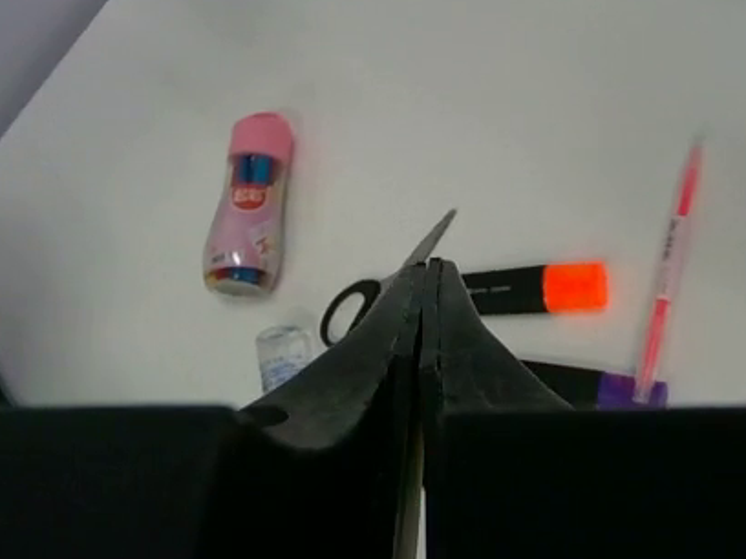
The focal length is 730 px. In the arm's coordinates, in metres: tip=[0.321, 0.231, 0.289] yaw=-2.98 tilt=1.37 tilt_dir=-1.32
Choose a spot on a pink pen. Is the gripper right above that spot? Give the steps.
Pink pen: pixel (648, 391)
Where the gripper would land: (653, 439)
Gap right in the image ≈ 0.003 m
Gap up in the image ≈ 0.022 m
Image right, in the arm's axes = (cos(yaw), sin(yaw)) = (cos(-2.98), sin(-2.98)) = (-0.987, -0.161)
Image up, in the arm's axes = (-sin(yaw), cos(yaw)) = (0.161, -0.987)
Move = gap right × image right + gap up × image up = 0.003 × (-0.987, -0.161) + 0.022 × (0.161, -0.987) = (0.001, -0.022) m
Goal = tip + move = (0.321, 0.231) + (0.001, -0.022) = (0.322, 0.209) m
Distance to move = √(0.001² + (-0.022)²) = 0.022 m
Lined up (within 0.02 m)? 0.022 ≥ 0.02, so no
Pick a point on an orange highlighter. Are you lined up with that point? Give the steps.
Orange highlighter: pixel (554, 287)
Where the gripper would land: (653, 439)
Gap right in the image ≈ -0.040 m
Gap up in the image ≈ 0.080 m
Image right, in the arm's axes = (cos(yaw), sin(yaw)) = (cos(-2.98), sin(-2.98)) = (-0.987, -0.161)
Image up, in the arm's axes = (-sin(yaw), cos(yaw)) = (0.161, -0.987)
Move = gap right × image right + gap up × image up = -0.040 × (-0.987, -0.161) + 0.080 × (0.161, -0.987) = (0.052, -0.073) m
Goal = tip + move = (0.321, 0.231) + (0.052, -0.073) = (0.373, 0.158) m
Distance to move = √(0.052² + (-0.073)²) = 0.090 m
Lined up (within 0.02 m)? 0.090 ≥ 0.02, so no
